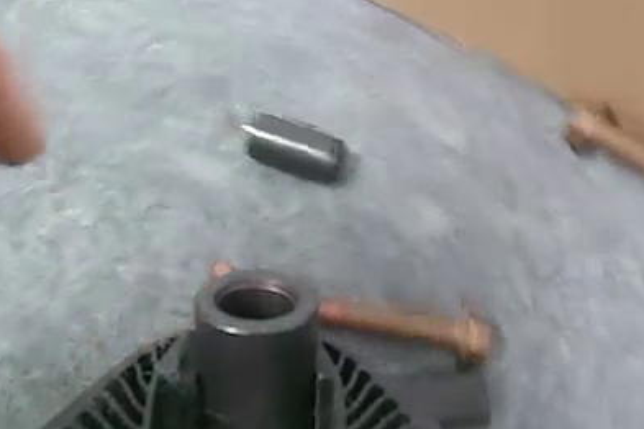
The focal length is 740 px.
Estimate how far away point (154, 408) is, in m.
0.109
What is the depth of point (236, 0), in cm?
33.0
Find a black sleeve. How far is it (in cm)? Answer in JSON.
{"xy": [254, 387], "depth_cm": 11.4}
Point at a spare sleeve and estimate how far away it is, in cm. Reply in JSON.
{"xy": [295, 144], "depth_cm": 26.8}
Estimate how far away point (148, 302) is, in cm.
25.6
